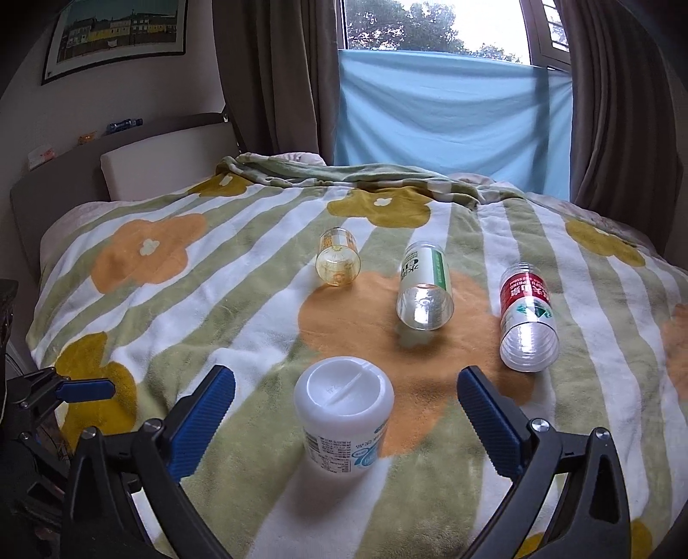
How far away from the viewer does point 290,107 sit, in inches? 33.2in
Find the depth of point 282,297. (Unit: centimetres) 33.1cm
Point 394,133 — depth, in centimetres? 96.5cm
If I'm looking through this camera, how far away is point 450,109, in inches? 32.5in
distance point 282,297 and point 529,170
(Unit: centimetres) 114.9cm
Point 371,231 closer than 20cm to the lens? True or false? false
